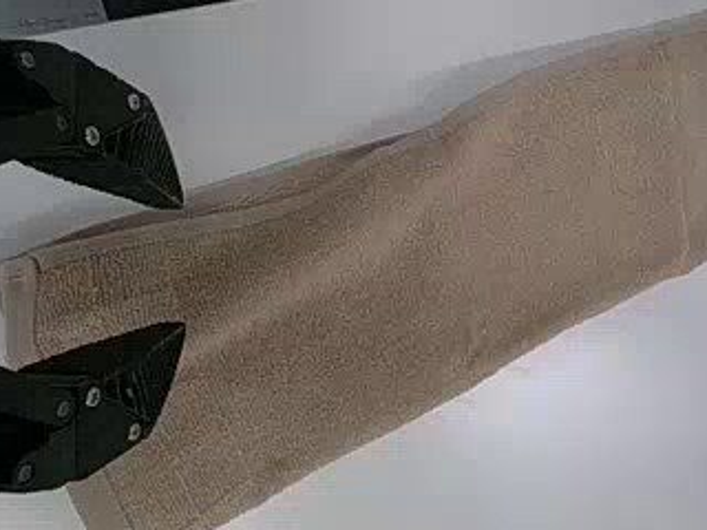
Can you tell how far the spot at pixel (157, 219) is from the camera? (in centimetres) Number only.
22.8
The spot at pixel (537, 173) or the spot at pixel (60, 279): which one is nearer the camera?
spot at pixel (60, 279)
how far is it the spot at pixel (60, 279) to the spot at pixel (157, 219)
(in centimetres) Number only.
4.9
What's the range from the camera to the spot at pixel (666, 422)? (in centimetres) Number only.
39.0
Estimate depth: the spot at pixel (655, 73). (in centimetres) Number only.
32.2
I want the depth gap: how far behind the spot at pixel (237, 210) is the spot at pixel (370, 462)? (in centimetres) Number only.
5.4
